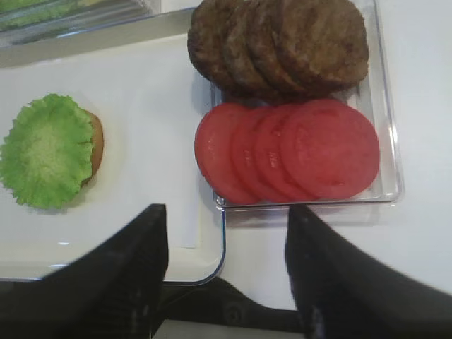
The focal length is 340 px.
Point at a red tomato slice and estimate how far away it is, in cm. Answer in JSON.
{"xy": [330, 150], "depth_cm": 26.5}
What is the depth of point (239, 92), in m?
0.280
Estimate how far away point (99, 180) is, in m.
0.351
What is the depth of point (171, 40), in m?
0.359
